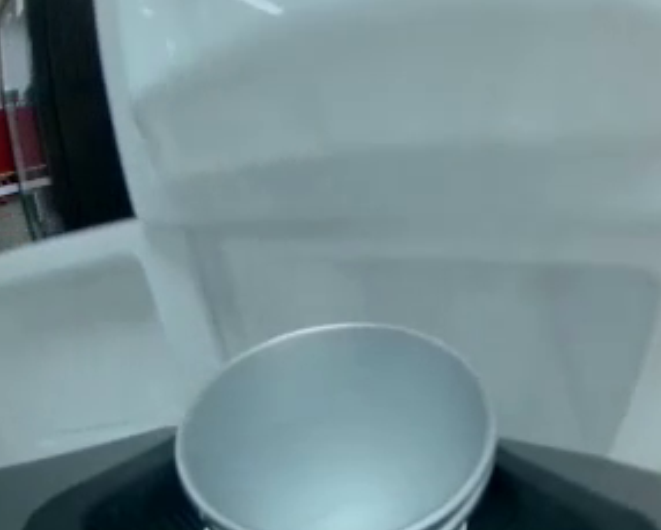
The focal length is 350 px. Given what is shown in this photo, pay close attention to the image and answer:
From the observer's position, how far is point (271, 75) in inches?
5.40

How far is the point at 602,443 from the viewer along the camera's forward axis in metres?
0.151

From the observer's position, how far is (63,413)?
0.720 feet

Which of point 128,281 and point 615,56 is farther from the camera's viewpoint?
point 128,281

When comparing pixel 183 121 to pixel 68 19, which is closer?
pixel 183 121

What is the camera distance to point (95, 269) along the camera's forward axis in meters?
0.193

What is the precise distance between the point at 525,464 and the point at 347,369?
5.1cm

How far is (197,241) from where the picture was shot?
7.78 inches

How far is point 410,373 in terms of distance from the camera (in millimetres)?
90

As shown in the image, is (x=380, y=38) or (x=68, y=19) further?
(x=68, y=19)

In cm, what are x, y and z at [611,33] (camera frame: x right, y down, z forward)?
(8.8, -7.3, 7.9)

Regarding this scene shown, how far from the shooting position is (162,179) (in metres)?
0.172

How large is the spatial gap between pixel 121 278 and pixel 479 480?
21.3cm

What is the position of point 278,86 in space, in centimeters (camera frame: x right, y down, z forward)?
(-2.2, -7.5, 13.7)

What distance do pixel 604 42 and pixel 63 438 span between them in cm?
39.1

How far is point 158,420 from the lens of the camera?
0.792ft

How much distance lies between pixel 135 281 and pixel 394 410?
17.8 centimetres
